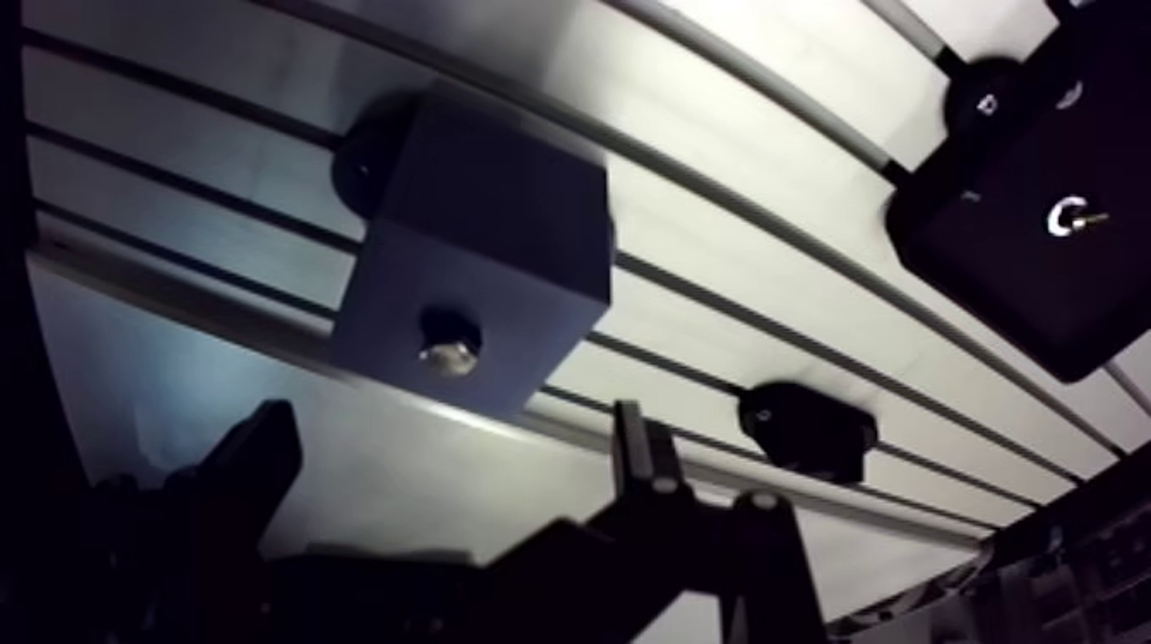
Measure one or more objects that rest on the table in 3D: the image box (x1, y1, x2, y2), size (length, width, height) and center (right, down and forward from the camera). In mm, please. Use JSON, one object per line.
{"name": "black box", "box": [331, 94, 613, 418], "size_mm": [78, 72, 72], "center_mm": [-39, -25, 228]}

